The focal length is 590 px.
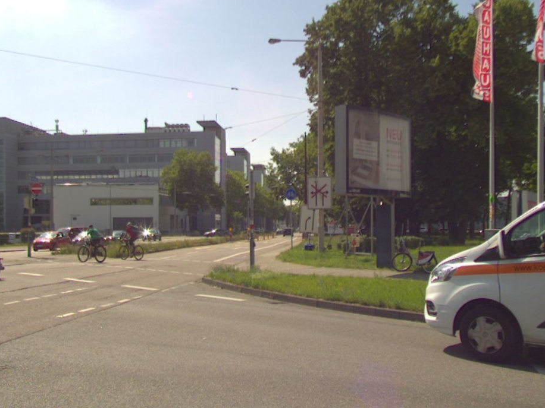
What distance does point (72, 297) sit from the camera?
506 inches

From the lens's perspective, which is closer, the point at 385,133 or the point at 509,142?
the point at 385,133

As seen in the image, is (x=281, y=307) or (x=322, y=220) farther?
(x=322, y=220)

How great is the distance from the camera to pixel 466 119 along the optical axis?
143ft

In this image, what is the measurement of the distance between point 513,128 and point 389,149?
26162 millimetres

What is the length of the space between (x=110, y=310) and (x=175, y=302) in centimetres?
171

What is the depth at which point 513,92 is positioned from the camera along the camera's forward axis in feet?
145

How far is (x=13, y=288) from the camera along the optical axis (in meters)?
14.7

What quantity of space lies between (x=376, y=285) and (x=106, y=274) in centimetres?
1056

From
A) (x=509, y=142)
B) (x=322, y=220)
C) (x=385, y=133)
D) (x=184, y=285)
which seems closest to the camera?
(x=184, y=285)

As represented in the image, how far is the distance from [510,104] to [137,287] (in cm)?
3729

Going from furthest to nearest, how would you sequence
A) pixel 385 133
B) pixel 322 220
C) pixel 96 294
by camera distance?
pixel 322 220, pixel 385 133, pixel 96 294

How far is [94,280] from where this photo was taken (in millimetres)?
17540

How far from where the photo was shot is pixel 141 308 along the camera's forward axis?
10969 mm

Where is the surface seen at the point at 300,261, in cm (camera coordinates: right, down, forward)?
(115, 229, 2442)

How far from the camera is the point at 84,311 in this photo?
1045 centimetres

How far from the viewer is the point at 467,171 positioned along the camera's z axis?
45484mm

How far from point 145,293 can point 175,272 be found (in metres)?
7.43

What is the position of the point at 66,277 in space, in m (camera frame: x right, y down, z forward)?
(-6.42, 2.23, 18.13)

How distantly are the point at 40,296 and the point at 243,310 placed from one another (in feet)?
16.3

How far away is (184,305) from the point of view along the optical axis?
11461 mm

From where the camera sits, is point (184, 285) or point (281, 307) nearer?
point (281, 307)

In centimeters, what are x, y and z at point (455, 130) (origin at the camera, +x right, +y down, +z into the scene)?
(1399, -545, 4644)
